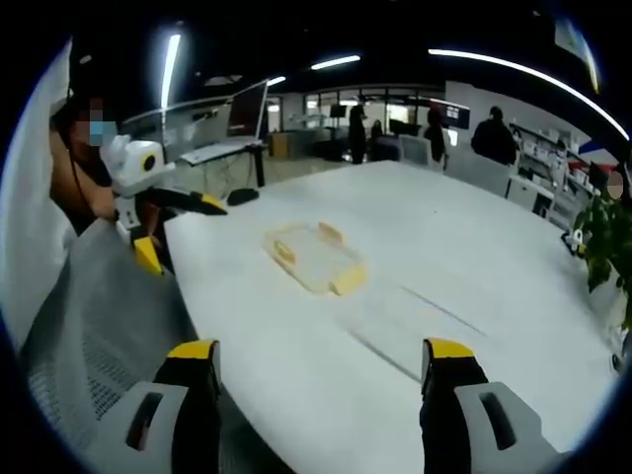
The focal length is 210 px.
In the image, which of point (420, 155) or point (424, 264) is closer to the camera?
point (424, 264)

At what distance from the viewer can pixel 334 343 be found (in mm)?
213

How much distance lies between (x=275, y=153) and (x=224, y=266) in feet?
17.142

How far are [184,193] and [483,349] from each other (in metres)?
0.476

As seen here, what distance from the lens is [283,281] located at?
0.297 m

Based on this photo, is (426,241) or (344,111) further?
(344,111)

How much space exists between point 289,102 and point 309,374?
6.167 m

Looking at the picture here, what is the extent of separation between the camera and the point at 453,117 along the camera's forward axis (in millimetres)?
2254

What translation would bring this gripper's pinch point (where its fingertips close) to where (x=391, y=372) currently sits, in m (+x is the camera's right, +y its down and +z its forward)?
(0.064, 0.079, 0.049)

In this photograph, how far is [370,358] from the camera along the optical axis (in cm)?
19.3

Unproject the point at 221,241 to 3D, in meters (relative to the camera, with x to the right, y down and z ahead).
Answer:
(-0.197, -0.003, 0.390)

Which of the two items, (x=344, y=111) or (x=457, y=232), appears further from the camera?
(x=344, y=111)

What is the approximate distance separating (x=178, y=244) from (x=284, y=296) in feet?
0.959

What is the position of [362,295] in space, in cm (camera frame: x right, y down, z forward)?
(5.9, 7.2, 27.2)

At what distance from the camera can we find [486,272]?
29.5cm

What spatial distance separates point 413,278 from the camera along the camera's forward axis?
0.968 feet

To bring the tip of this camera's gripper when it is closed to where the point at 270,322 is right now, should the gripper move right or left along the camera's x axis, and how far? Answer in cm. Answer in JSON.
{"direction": "left", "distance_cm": 7.1}

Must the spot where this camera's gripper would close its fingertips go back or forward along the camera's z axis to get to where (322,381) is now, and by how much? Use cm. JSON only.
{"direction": "forward", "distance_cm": 4.6}

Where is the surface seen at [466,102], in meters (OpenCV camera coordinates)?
(3.550, -3.391, 3.205)

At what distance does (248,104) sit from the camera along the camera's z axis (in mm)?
657

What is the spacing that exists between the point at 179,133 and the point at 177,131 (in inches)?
3.42

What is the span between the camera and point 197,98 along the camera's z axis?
12.491 feet

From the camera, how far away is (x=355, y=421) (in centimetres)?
13.6

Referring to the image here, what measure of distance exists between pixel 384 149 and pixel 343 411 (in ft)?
14.074

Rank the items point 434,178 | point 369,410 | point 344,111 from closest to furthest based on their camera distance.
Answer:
point 369,410, point 434,178, point 344,111

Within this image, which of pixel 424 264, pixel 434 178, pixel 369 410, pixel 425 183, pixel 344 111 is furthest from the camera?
pixel 344 111

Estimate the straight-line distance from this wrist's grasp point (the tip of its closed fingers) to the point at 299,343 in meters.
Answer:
0.106
